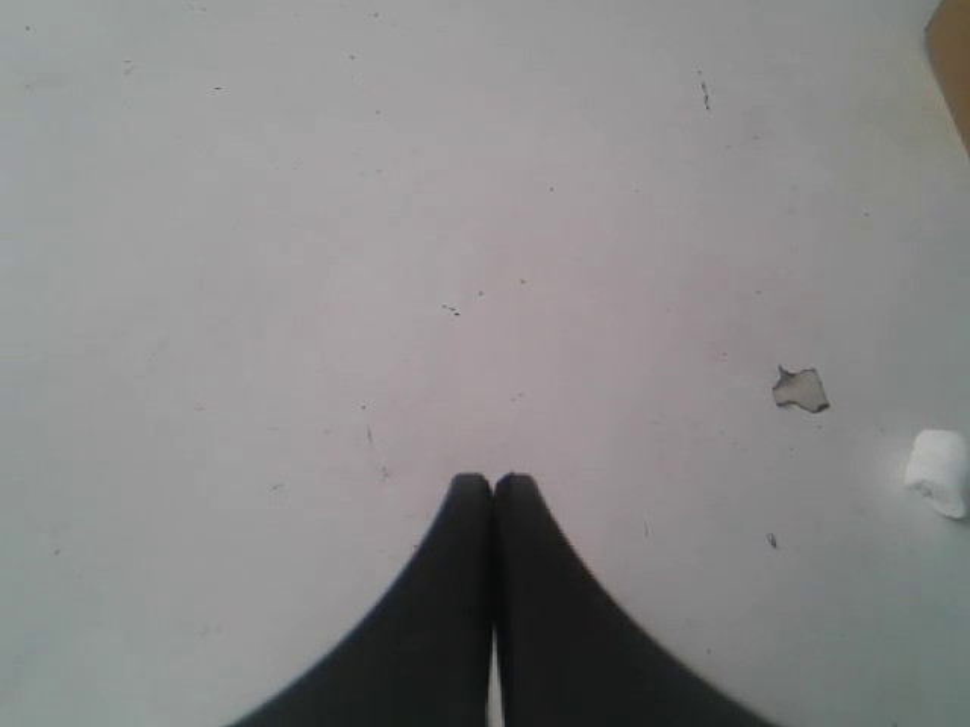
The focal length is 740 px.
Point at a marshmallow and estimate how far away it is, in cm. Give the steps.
Location: (940, 471)
Edge pixels: (937, 430), (937, 511)
Size in pixels = 511 - 430 = 81 px
Physical size: about 2.8 cm
Distance from the camera = focal length * physical size / size in pixels = 740 * 2.8 / 81 = 25.6 cm
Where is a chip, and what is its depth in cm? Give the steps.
Location: (802, 388)
Edge pixels: (772, 388), (825, 391)
Size in pixels = sqrt((825 - 772)^2 + (391 - 388)^2) = 53 px
Physical size: about 2.1 cm
Distance from the camera = focal length * physical size / size in pixels = 740 * 2.1 / 53 = 29.3 cm
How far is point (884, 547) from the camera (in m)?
0.253
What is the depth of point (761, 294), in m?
0.328
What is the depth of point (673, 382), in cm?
29.3
